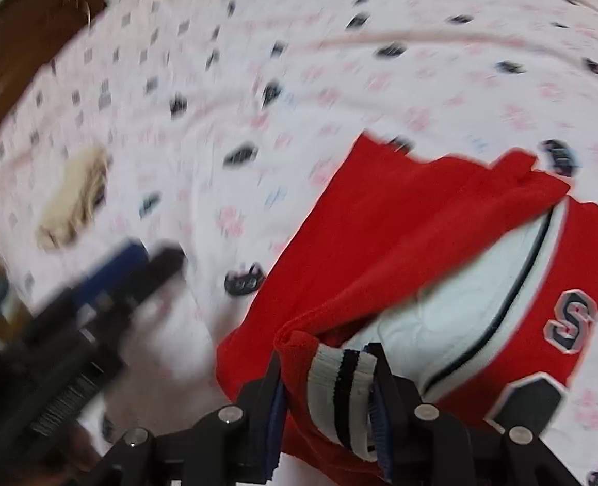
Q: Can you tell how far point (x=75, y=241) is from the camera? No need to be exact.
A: 0.33 metres
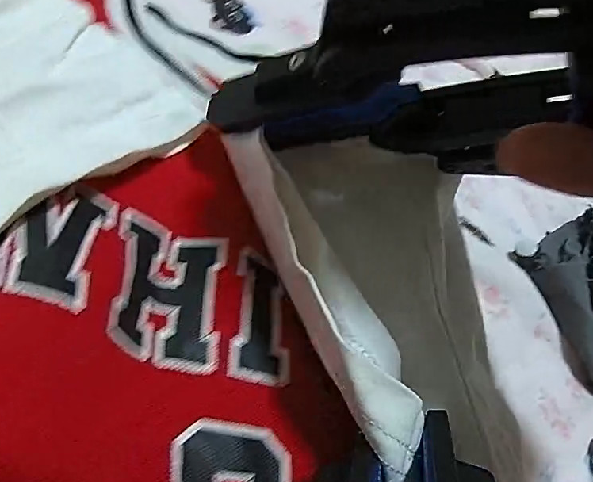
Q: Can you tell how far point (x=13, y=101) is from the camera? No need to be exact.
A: 0.12 metres
